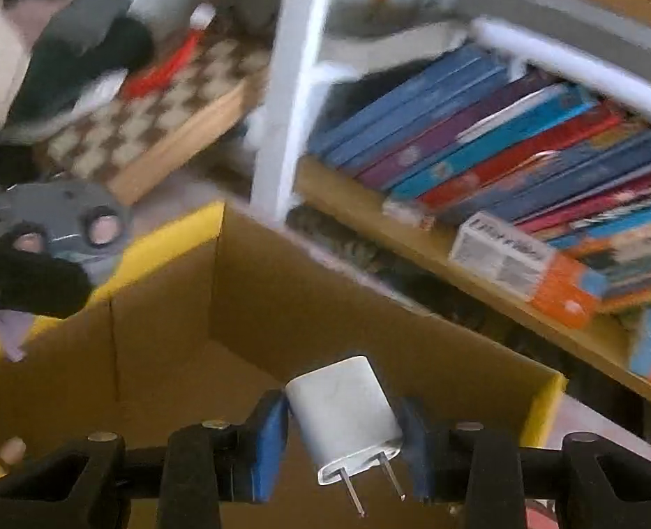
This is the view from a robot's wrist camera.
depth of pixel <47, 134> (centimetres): 52.5
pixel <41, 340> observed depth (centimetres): 23.9
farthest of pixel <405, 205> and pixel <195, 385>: pixel <405, 205>
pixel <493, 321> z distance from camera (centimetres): 57.8
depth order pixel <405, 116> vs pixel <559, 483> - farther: pixel <405, 116>
